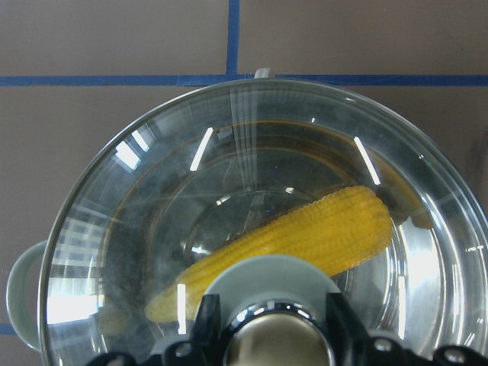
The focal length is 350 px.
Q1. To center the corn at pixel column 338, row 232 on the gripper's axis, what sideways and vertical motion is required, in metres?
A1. The gripper should go 0.047 m to the right and 0.021 m up.

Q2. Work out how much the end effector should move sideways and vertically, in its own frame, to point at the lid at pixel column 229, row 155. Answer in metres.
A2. In the gripper frame, pointing the fingers straight at the lid at pixel column 229, row 155 calls for a shift of 0.024 m to the left and 0.069 m up.

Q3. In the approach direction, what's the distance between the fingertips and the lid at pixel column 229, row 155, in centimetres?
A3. 9.8 cm or so.

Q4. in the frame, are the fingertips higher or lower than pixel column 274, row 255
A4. The fingertips are lower in the frame.

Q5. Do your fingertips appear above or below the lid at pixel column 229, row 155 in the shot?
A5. In the shot, the fingertips are below the lid at pixel column 229, row 155.

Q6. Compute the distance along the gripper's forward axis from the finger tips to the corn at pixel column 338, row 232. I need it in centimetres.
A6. About 6.8 cm, forward only.

